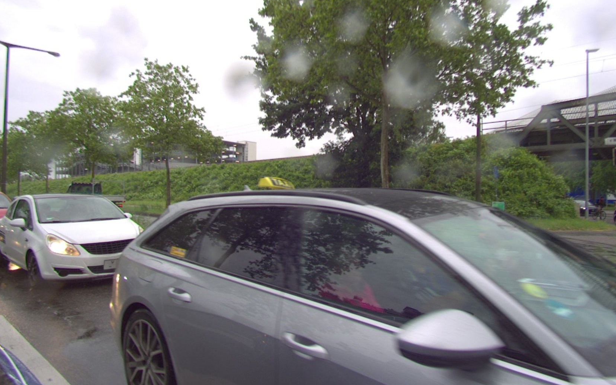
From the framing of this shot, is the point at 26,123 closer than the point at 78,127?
No

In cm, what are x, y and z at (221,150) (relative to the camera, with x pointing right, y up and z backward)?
(-685, 322, -2947)

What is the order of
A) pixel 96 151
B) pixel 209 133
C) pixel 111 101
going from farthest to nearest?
pixel 111 101, pixel 96 151, pixel 209 133

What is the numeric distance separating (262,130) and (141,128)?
8707 mm

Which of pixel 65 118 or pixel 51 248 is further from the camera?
pixel 65 118

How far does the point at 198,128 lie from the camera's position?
25384 mm

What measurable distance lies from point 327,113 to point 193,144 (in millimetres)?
9424

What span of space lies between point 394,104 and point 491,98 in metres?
4.57

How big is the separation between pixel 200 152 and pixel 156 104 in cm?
515

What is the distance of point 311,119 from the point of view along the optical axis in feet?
77.1

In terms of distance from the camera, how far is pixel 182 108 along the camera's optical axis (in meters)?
26.8

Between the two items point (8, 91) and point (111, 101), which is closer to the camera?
point (8, 91)

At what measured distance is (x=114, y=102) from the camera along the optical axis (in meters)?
38.1

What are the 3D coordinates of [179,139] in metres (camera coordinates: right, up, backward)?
(-9.29, 3.69, -26.91)

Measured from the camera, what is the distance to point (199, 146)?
2688 cm

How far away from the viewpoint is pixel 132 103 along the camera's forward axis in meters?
25.7

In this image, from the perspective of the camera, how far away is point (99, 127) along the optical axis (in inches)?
1421

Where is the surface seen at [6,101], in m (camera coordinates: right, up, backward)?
(-17.93, 5.26, -22.11)

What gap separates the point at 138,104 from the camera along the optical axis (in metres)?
25.3

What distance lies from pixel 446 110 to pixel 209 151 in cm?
1788

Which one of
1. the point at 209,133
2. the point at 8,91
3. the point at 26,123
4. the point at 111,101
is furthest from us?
the point at 26,123

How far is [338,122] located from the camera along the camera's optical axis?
24111 mm

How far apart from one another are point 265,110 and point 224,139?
13.1 ft
